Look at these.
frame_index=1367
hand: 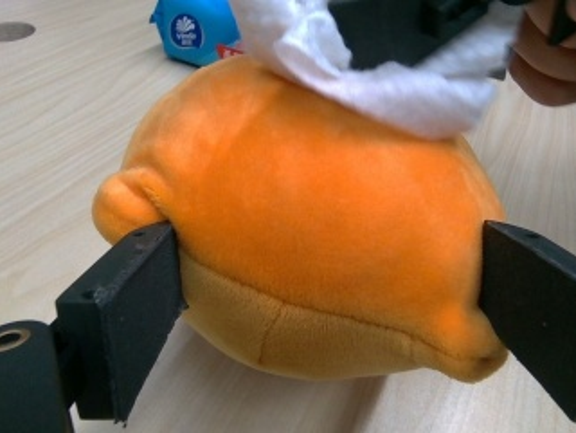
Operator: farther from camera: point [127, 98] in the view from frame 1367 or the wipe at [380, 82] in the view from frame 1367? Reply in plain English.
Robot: Between point [127, 98] in the view from frame 1367 and the wipe at [380, 82] in the view from frame 1367, the object deeper in the scene is point [127, 98] in the view from frame 1367.
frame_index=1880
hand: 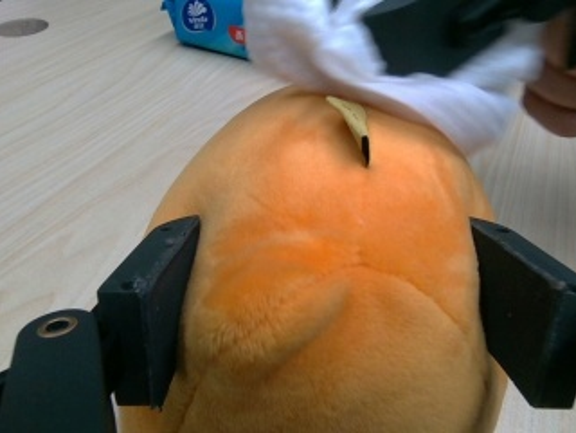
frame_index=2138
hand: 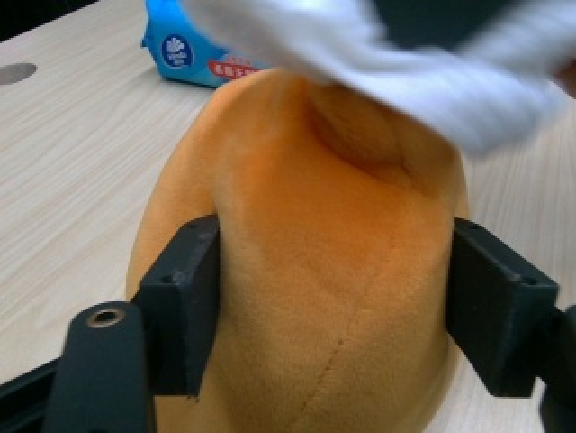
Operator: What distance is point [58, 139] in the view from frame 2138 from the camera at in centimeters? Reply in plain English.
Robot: The camera is separated from point [58, 139] in the view from frame 2138 by 30.8 cm.
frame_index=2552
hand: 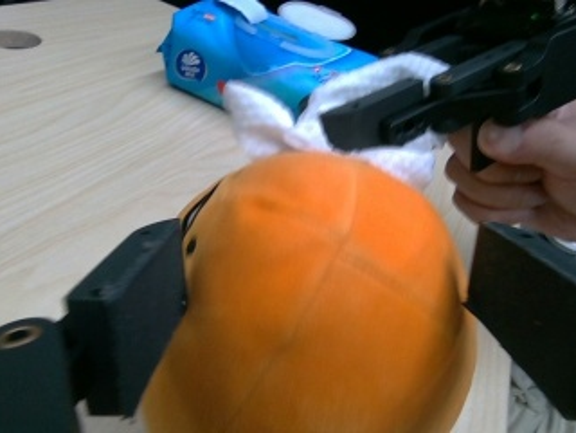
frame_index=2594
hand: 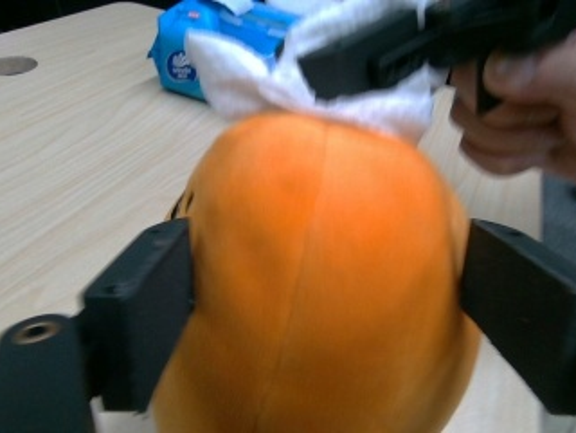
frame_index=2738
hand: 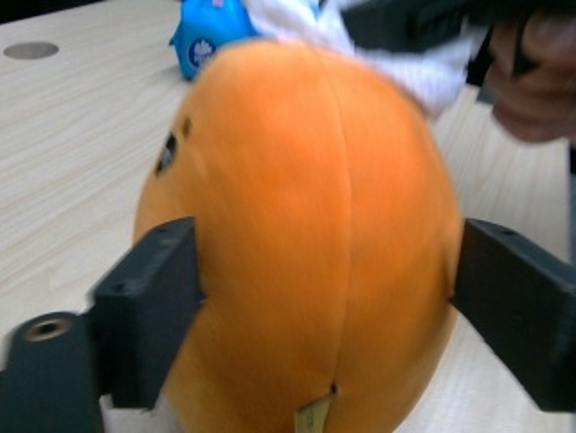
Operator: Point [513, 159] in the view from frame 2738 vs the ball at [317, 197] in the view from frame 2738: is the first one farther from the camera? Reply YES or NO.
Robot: YES.
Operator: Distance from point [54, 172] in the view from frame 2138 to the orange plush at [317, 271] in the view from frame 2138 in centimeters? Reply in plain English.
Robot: A straight line from the orange plush at [317, 271] in the view from frame 2138 to point [54, 172] in the view from frame 2138 would be 26.8 cm long.
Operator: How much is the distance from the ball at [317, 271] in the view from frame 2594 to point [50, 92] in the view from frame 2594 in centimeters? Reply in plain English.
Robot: The distance of the ball at [317, 271] in the view from frame 2594 from point [50, 92] in the view from frame 2594 is about 38.5 cm.
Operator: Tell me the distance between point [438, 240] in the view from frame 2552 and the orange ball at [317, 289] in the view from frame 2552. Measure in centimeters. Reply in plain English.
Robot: The distance of point [438, 240] in the view from frame 2552 from the orange ball at [317, 289] in the view from frame 2552 is about 3.5 cm.
